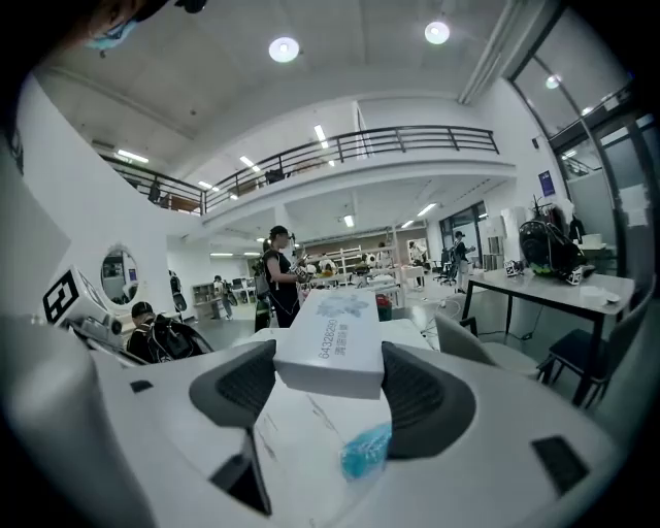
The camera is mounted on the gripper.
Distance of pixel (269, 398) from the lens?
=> 28 cm
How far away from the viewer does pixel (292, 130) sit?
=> 394 cm
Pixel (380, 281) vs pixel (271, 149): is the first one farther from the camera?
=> no
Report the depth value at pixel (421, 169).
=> 234 cm
